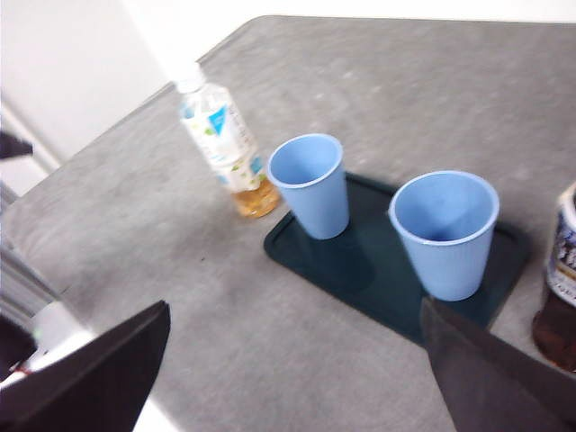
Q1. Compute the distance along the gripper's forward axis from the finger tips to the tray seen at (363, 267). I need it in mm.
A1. About 286 mm.

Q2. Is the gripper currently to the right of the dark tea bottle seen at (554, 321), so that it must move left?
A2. No.

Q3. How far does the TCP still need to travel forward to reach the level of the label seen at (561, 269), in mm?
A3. About 119 mm.

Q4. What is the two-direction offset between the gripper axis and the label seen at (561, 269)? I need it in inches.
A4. Right by 6.5 in; down by 2.0 in.

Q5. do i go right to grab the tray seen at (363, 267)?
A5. Yes.

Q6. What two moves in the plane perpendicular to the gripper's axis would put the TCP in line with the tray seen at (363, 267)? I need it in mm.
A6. Right by 74 mm; down by 142 mm.

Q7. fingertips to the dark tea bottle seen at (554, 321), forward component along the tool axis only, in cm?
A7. About 14.2 cm.

